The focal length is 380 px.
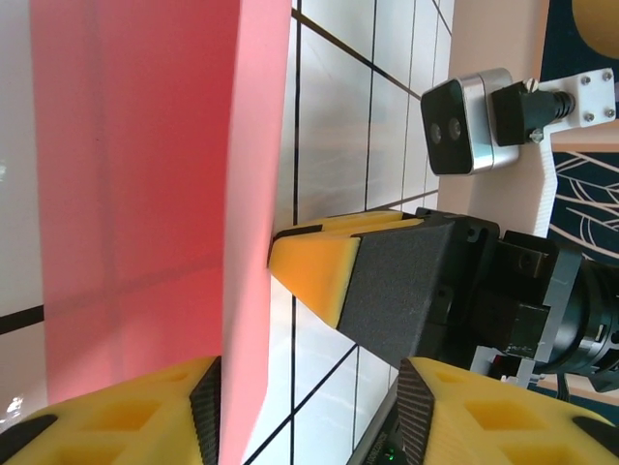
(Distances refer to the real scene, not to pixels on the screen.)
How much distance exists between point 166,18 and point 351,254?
0.308 ft

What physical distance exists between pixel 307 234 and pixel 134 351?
0.075m

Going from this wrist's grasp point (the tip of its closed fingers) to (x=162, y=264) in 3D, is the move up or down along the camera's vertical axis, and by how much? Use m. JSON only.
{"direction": "up", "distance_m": 0.025}

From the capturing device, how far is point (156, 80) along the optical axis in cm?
11.0

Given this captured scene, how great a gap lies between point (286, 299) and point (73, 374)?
10.6 cm

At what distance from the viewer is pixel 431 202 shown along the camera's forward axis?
0.495 meters

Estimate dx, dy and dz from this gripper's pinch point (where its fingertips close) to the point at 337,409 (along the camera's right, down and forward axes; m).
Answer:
(0.019, 0.090, 0.178)

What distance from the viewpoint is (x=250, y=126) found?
14.6cm

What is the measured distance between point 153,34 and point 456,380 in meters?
0.117

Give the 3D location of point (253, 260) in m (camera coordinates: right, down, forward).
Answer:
(-0.021, 0.010, 0.152)

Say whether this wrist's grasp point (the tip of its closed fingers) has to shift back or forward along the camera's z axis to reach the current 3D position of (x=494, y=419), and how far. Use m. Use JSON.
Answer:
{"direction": "back", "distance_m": 0.021}

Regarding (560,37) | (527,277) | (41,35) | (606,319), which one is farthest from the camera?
(560,37)

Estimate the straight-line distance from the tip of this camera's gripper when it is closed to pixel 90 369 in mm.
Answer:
60

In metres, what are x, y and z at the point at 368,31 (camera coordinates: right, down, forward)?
(0.039, -0.131, 0.245)

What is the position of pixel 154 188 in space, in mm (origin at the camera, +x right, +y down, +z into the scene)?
(-45, -14, 113)

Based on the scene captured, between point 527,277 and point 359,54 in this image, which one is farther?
point 359,54

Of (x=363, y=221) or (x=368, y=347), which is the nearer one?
(x=368, y=347)

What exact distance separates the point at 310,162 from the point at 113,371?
0.130 m

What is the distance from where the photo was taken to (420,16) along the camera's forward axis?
1.159ft

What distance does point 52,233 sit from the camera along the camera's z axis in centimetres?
8.9

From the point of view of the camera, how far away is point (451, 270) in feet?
0.476

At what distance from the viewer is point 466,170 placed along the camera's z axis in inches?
6.36

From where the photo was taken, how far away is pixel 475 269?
147mm

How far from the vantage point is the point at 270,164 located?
160mm

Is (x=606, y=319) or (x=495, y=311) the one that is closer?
(x=495, y=311)

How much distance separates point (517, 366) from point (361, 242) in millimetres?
73

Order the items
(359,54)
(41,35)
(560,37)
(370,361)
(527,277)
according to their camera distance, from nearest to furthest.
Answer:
(41,35) < (527,277) < (359,54) < (370,361) < (560,37)
